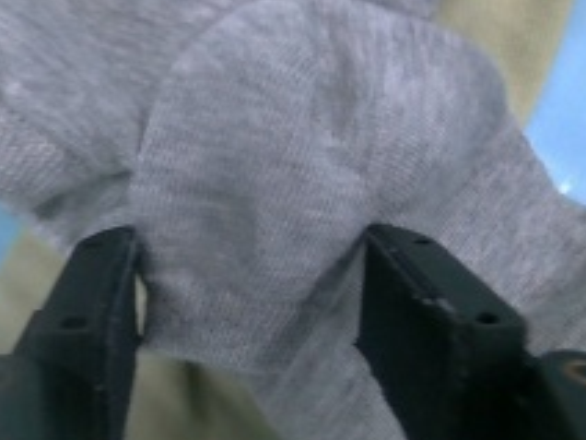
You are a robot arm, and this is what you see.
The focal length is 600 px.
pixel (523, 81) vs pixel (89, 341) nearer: pixel (89, 341)
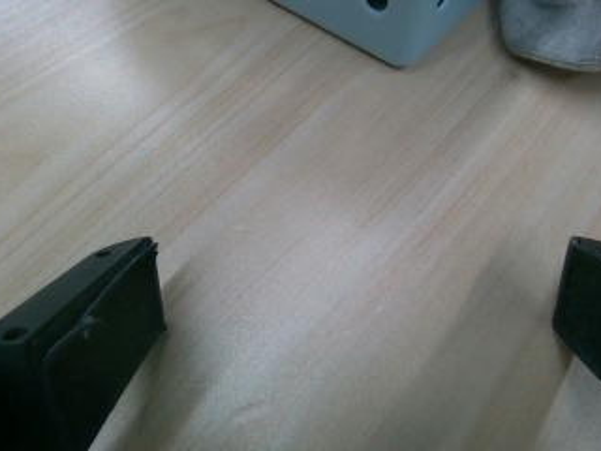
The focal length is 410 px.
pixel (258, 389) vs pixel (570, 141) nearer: pixel (258, 389)
